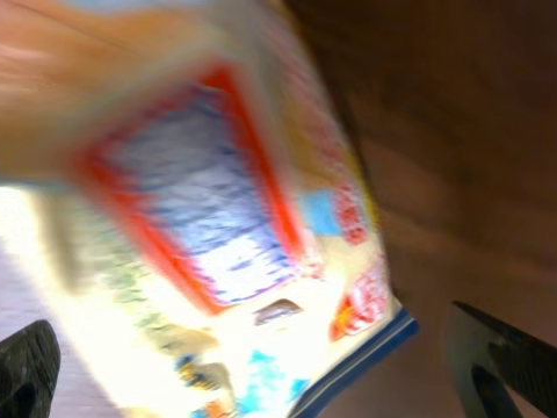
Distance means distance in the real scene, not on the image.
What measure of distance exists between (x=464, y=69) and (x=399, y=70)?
0.108 ft

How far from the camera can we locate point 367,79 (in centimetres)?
15.5

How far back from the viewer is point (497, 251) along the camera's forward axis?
21.7 centimetres

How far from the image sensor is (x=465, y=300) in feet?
0.727

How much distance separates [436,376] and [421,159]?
0.456 ft

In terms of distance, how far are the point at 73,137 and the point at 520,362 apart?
0.111m

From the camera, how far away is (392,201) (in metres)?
0.180

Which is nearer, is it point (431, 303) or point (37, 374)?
point (37, 374)

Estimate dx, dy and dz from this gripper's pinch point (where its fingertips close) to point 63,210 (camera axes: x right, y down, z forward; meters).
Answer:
(-0.050, -0.034, 0.005)

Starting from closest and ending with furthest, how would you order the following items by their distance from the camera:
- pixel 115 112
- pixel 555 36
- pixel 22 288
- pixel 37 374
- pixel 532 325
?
pixel 37 374, pixel 115 112, pixel 22 288, pixel 555 36, pixel 532 325

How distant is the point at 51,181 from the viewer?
3.81 inches

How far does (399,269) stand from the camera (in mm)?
196

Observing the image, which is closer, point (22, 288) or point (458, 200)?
point (22, 288)

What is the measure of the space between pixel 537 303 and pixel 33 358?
10.68 inches

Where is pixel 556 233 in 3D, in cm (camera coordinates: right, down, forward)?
(15.6, 1.4, 23.0)

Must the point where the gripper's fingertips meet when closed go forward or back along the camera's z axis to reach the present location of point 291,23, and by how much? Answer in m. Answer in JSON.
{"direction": "forward", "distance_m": 0.042}

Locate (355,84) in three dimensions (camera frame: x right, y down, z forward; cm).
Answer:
(3.0, -5.0, 15.4)

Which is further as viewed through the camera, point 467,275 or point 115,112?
point 467,275

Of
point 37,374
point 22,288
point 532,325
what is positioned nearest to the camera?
point 37,374

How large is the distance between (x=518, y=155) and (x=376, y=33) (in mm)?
102

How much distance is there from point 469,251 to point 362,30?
12.9 cm

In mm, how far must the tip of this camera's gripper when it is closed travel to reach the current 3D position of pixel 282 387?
65

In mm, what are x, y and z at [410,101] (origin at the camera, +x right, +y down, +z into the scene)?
(55, -46, 166)

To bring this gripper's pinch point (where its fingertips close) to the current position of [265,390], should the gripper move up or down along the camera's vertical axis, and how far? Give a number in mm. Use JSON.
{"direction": "down", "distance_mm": 36}

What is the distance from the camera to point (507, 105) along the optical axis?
0.186 m

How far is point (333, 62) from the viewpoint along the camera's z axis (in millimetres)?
147

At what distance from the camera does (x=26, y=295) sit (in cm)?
13.3
